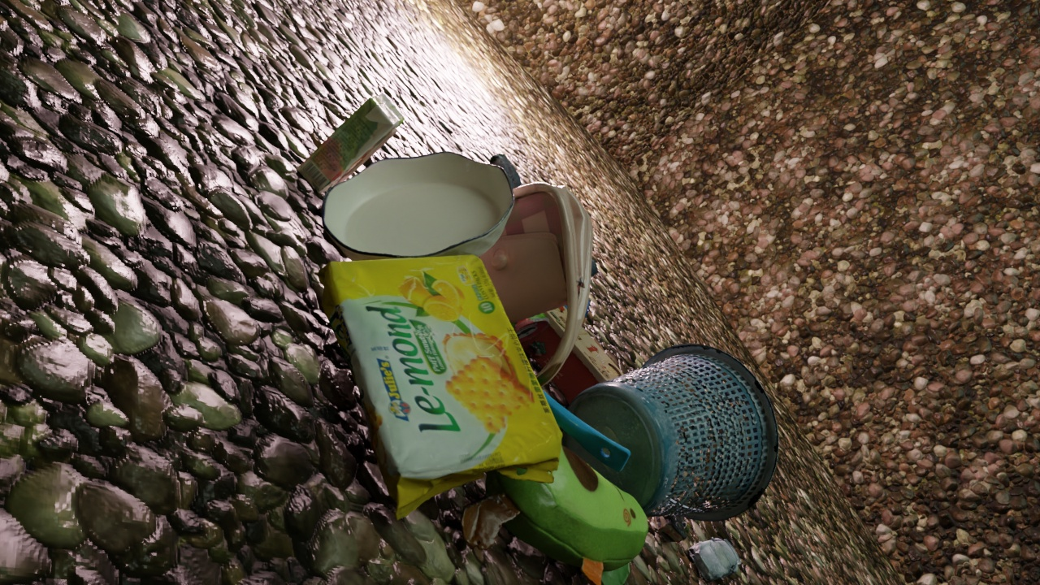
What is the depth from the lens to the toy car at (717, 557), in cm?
105.6
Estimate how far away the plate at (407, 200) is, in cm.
80.6
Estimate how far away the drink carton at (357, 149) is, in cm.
83.4
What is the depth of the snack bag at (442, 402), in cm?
65.7
